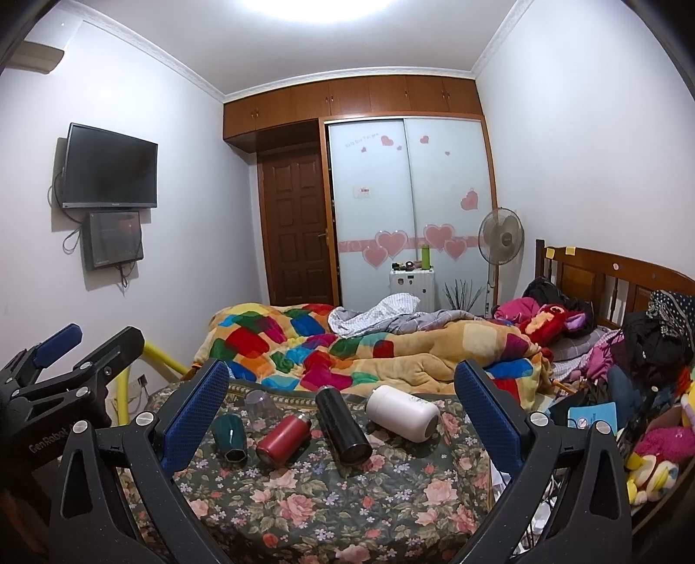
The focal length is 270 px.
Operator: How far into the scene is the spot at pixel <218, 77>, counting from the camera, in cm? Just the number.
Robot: 166.0
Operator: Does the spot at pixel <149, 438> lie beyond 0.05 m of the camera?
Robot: Yes
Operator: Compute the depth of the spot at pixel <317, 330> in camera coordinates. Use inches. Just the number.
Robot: 49.4
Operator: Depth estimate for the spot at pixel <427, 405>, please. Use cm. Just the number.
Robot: 43.5
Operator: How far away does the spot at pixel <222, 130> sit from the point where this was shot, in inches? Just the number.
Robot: 86.4
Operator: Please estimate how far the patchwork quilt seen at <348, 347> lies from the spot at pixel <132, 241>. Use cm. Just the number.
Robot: 128.8
